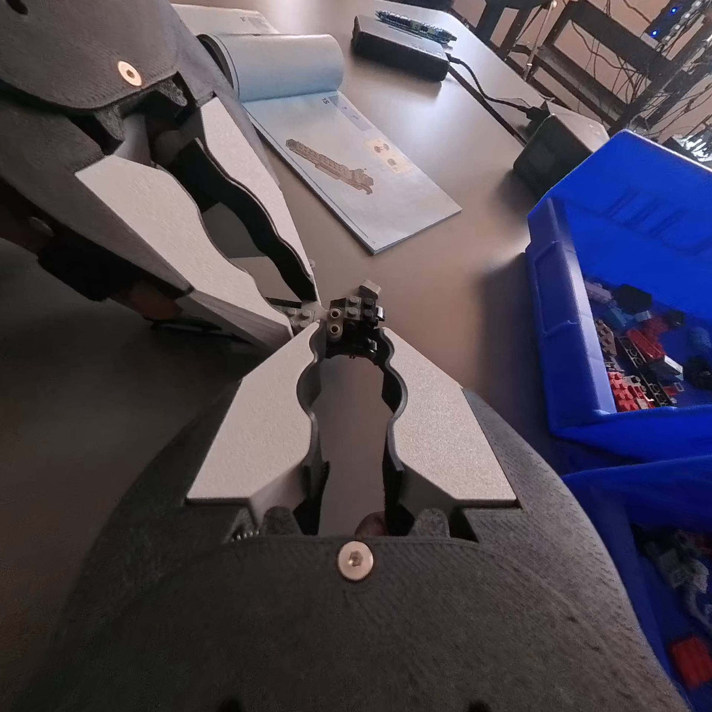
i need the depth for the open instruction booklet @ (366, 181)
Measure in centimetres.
I'd estimate 27.4 cm.
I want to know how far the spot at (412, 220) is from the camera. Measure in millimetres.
Roughly 267 mm.
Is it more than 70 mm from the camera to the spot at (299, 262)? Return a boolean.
true
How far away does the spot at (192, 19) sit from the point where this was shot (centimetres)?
It's 31.3 cm away.
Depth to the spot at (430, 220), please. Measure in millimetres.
The depth is 274 mm.
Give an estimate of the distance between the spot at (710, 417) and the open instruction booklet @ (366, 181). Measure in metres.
Somewhere around 0.276 m.
